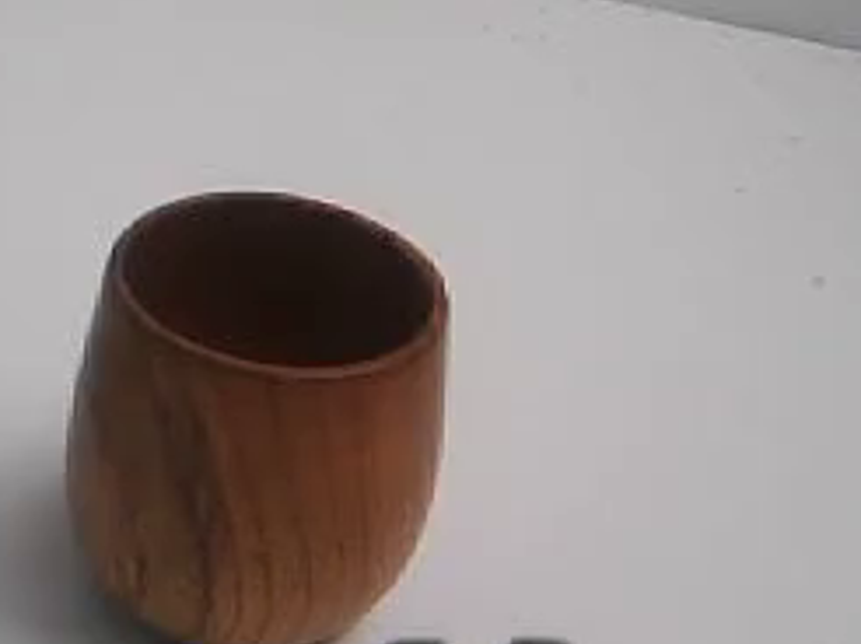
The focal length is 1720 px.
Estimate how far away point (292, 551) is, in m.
0.33
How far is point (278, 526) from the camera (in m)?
0.33
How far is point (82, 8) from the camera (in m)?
0.60
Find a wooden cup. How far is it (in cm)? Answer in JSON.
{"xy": [271, 512], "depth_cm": 32.4}
